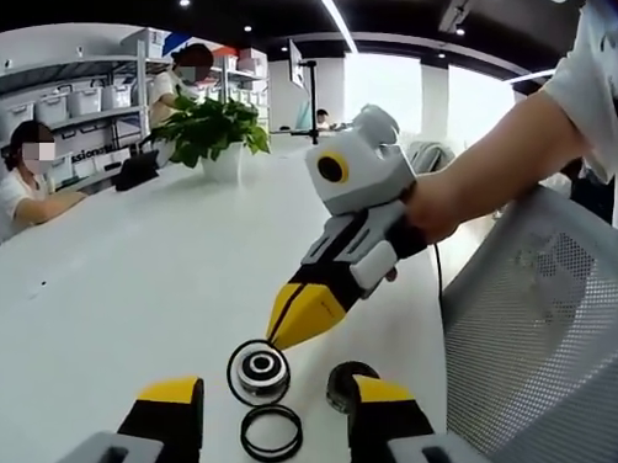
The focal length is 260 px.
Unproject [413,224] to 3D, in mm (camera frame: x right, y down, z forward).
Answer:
(89, -7, 210)

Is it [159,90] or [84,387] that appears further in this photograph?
[159,90]

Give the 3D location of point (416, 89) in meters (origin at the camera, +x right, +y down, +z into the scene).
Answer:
(2.210, -2.919, 4.401)

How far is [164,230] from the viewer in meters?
0.462

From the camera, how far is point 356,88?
15.523 ft

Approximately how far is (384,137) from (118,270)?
40.3 centimetres

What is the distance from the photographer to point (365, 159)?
18.6 centimetres

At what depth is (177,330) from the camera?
0.231 meters

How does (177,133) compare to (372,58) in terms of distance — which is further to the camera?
(372,58)

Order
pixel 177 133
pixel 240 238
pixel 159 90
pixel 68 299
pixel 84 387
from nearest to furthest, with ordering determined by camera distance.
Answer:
pixel 84 387 → pixel 68 299 → pixel 240 238 → pixel 177 133 → pixel 159 90

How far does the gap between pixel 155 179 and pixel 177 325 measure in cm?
93.5

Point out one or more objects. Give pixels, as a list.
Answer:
- loose ring (244, 432)

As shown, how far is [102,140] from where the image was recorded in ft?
6.705

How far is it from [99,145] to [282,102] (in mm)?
3898

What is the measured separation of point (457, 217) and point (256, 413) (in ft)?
0.812

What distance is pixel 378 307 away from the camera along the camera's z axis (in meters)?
0.281

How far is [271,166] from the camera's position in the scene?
3.343ft

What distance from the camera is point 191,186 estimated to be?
0.776 m
